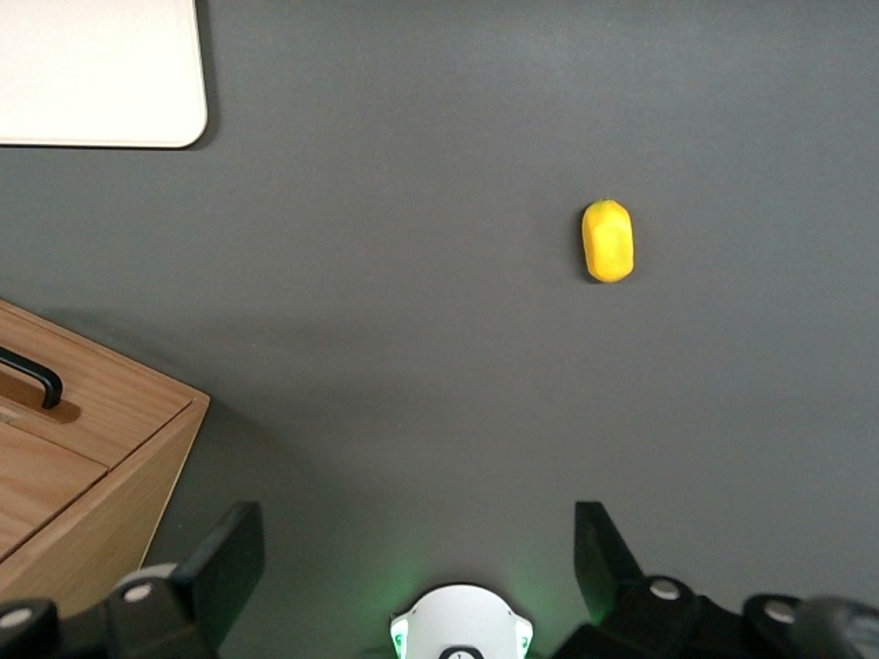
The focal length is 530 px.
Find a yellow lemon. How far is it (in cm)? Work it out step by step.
Position in the image: (609, 240)
Edge pixels: (605, 199), (610, 283)
Size in the image = √((610 − 605)² + (283 − 199)²) = 84 px
True size ≈ 8.1 cm
Distance from the camera = focal length × true size ÷ size in the image = 530 × 8.1 ÷ 84 = 51.1 cm
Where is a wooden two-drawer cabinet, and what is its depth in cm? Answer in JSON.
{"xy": [83, 481], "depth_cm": 41.9}
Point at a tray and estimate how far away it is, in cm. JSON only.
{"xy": [96, 83], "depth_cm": 50.6}
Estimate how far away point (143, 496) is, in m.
0.53
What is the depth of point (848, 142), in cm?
51.8
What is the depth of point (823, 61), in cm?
49.5
